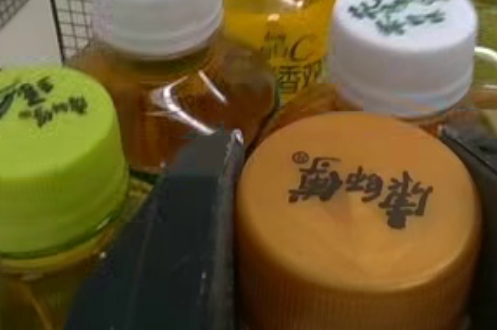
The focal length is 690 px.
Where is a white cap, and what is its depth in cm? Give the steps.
Position in the image: (402, 30)
Endpoints: (331, 38), (473, 54)
Apparent span = √((473 - 331)² + (54 - 38)²) = 143 px
True span ≈ 2.8 cm
Distance = focal length × true span / apparent span = 690 × 2.8 / 143 = 13.5 cm
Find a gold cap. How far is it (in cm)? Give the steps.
Position in the image: (358, 209)
Endpoints: (238, 251), (478, 251)
Apparent span = 478 - 238 = 240 px
True span ≈ 2.7 cm
Distance = focal length × true span / apparent span = 690 × 2.7 / 240 = 7.8 cm
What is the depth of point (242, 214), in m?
0.080
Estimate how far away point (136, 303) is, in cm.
6.2
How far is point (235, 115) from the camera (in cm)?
16.7
